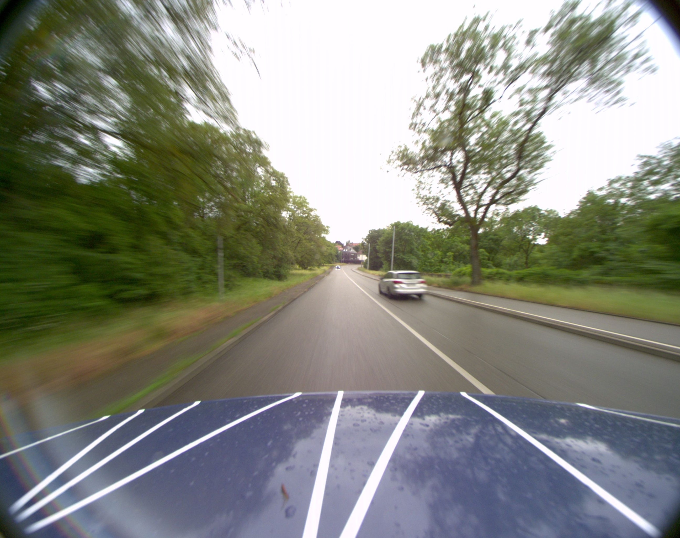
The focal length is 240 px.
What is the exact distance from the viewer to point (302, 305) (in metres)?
11.1

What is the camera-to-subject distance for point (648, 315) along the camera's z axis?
6695 mm

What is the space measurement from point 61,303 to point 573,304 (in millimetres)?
14817

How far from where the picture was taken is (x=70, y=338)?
15.7ft

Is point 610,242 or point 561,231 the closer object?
point 610,242

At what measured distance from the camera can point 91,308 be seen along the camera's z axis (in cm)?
560

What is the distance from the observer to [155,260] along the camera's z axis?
7.06 m

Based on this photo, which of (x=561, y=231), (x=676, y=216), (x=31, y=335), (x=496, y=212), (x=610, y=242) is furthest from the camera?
(x=561, y=231)

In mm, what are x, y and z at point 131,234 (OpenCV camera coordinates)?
(-6829, -1213, 7766)

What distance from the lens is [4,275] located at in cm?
413

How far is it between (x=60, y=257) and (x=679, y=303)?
1772 cm

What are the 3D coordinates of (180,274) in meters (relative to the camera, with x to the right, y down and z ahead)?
(-4.89, 0.10, 7.26)

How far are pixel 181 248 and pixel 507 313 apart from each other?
1330 centimetres

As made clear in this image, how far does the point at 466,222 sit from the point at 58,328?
729 inches

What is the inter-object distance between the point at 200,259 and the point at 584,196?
47.3 m

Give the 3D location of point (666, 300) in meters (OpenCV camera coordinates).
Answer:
(11.07, 0.99, 8.13)

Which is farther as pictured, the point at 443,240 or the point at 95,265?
the point at 443,240

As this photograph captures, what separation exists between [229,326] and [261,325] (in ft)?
2.68

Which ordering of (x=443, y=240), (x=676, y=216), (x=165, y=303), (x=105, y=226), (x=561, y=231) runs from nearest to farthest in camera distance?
(x=105, y=226)
(x=165, y=303)
(x=676, y=216)
(x=561, y=231)
(x=443, y=240)

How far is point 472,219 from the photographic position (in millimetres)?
15503

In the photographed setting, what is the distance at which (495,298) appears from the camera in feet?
40.4

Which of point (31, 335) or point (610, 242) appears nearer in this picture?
point (31, 335)

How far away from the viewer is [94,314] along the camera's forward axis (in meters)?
5.55
